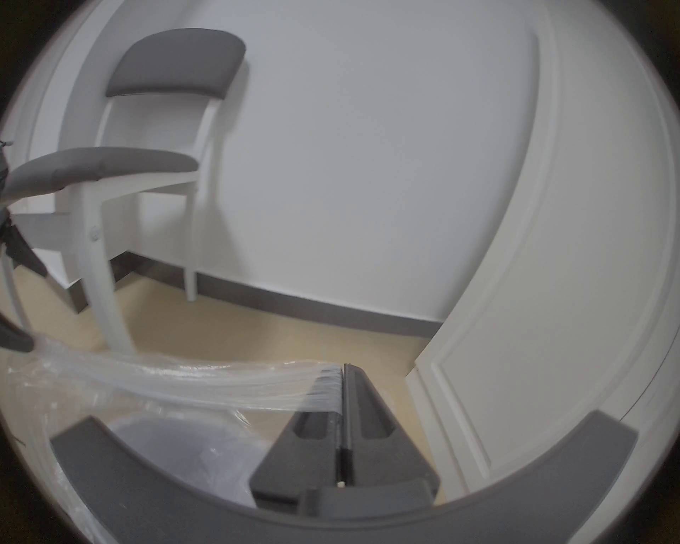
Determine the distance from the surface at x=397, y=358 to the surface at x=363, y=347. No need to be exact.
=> 13cm
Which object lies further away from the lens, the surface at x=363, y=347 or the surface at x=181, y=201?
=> The surface at x=363, y=347
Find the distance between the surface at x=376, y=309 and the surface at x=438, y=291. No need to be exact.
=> 25cm
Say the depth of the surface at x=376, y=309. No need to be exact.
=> 65cm
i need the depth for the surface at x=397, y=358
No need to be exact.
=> 60cm
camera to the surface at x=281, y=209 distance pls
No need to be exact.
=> 46cm
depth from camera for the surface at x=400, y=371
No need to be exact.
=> 55cm
